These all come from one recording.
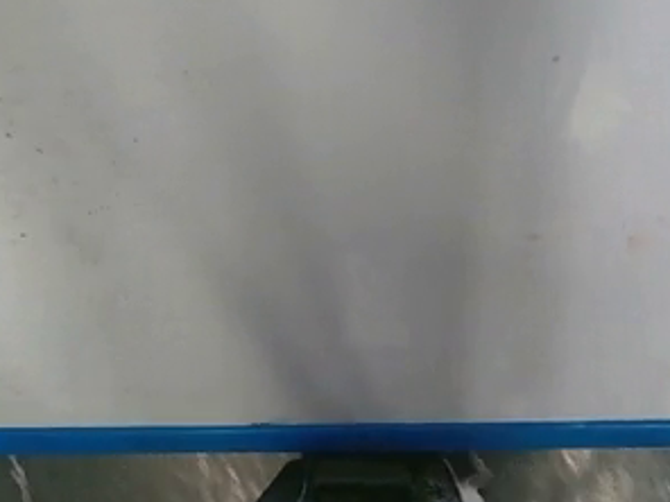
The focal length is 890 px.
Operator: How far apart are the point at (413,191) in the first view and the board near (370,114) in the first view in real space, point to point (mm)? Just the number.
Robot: 11
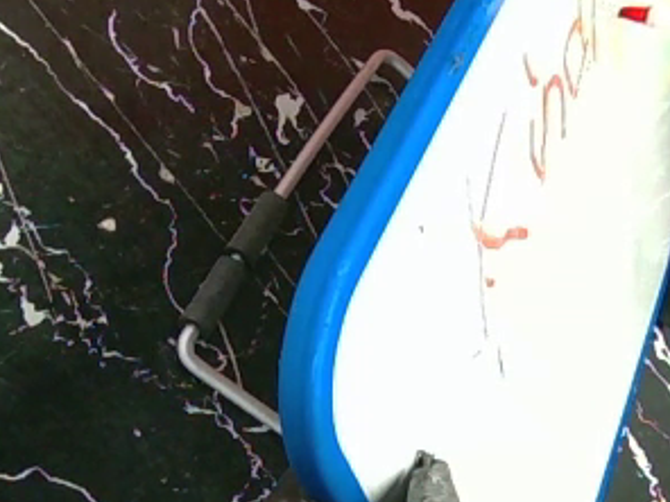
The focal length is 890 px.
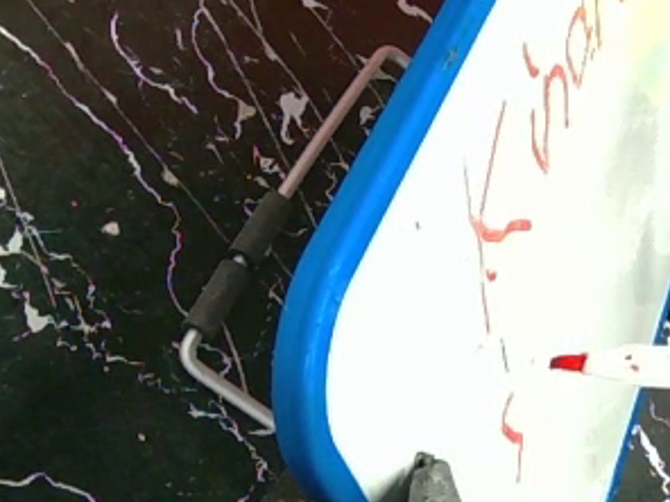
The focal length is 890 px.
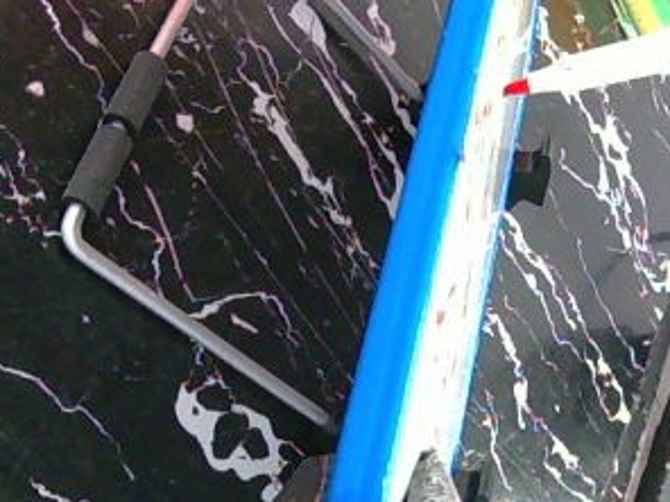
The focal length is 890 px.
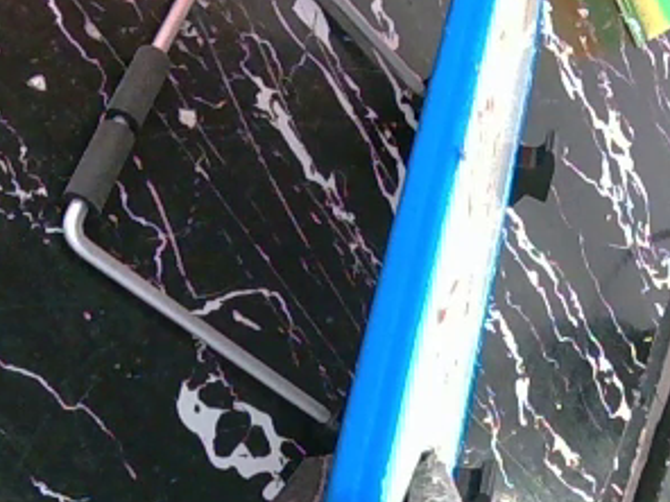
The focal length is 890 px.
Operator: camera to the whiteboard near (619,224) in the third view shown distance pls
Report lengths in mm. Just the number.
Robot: 247
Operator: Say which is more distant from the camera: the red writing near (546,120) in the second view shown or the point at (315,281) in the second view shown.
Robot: red writing near (546,120) in the second view shown
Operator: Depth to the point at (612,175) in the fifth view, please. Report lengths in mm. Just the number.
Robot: 495
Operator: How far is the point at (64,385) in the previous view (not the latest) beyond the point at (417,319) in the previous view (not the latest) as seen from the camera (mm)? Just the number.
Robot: 126
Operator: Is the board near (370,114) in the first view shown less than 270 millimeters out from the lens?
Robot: yes
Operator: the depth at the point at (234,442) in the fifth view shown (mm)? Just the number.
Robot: 260
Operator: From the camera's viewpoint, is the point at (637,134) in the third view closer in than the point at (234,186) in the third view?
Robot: yes
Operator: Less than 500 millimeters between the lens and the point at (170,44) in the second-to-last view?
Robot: yes
